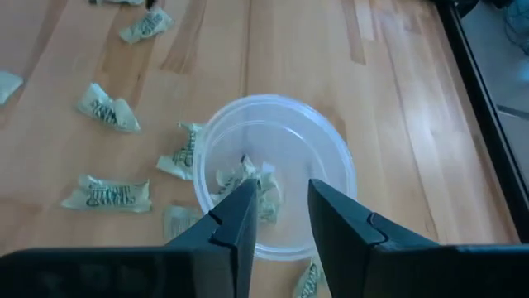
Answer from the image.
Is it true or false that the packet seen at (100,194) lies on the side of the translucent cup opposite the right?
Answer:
true
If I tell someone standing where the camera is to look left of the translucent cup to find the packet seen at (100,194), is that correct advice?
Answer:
yes
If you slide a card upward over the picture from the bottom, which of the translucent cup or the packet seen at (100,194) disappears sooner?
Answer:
the packet
